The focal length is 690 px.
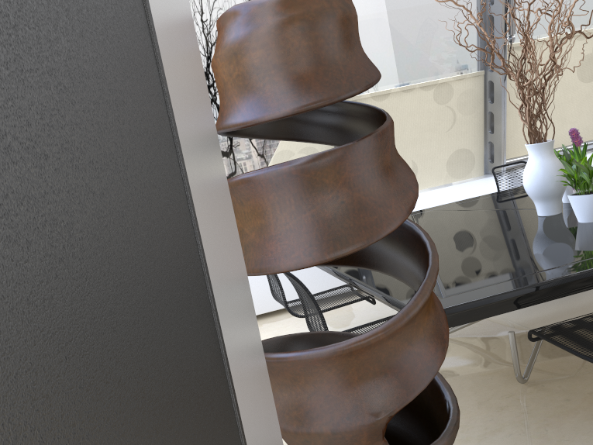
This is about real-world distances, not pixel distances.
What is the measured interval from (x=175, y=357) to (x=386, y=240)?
4.54 ft

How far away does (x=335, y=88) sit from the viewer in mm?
1405

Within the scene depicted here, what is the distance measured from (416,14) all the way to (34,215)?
20.6 ft

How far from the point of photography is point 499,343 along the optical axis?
430 cm

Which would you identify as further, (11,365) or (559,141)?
(559,141)

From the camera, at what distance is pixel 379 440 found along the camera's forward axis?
1.47 metres

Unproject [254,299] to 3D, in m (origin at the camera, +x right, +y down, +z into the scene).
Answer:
(-0.36, 0.66, 5.90)

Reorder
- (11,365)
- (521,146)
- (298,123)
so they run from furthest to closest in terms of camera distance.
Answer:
(521,146), (298,123), (11,365)

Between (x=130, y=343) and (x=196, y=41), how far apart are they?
70 centimetres

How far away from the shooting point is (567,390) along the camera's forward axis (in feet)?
11.4

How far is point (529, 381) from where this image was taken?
367 cm

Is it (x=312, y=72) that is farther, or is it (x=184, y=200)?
(x=312, y=72)

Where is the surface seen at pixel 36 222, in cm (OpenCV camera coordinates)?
(-10, 0, 25)

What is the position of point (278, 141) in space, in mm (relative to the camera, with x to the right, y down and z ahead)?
(-162, -729, 6209)

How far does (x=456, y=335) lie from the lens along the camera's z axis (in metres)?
4.61

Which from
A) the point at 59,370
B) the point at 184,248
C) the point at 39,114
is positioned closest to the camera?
the point at 59,370

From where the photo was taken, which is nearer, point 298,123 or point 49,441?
point 49,441

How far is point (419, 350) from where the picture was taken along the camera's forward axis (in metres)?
1.49

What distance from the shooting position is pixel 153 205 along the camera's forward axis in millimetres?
428

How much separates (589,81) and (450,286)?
15.6 ft

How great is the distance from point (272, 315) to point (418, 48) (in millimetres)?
2738

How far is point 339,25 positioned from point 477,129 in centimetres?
551

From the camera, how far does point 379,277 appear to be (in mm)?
3375
